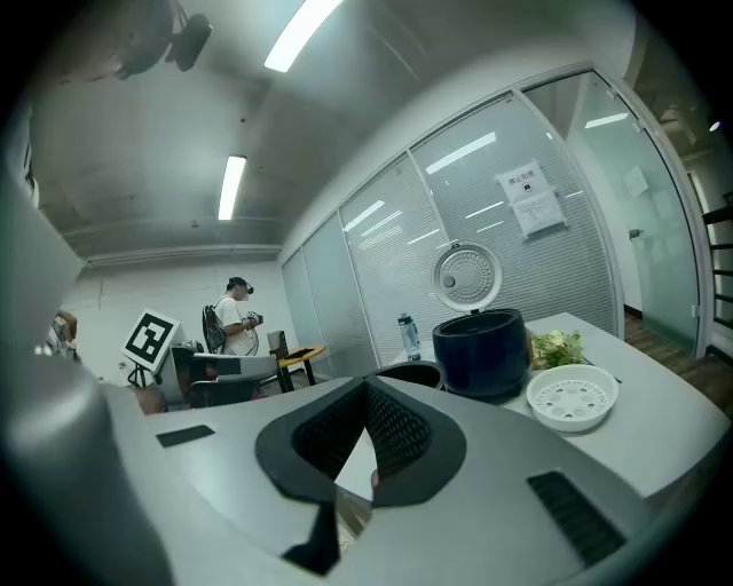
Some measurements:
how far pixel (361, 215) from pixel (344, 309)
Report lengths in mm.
I'd say 1180mm.
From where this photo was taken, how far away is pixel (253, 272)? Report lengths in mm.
3274mm.
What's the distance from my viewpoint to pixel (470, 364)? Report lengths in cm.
Somewhere near 37cm.
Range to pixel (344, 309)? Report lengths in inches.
Maybe 88in.
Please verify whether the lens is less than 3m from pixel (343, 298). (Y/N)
Y
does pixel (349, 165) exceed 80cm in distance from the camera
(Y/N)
Y
